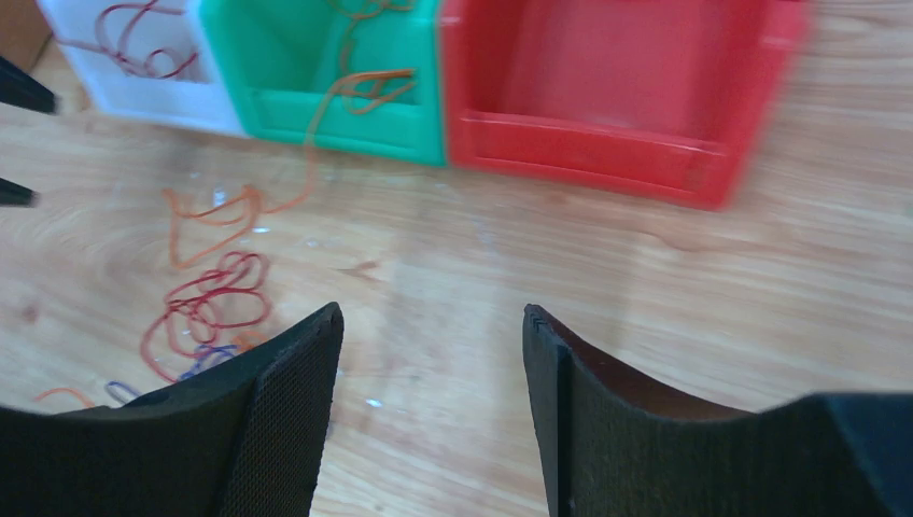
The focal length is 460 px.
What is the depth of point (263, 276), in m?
0.274
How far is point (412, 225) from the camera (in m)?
0.251
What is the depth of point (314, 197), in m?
0.273
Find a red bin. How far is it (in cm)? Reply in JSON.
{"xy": [609, 92], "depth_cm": 23.1}
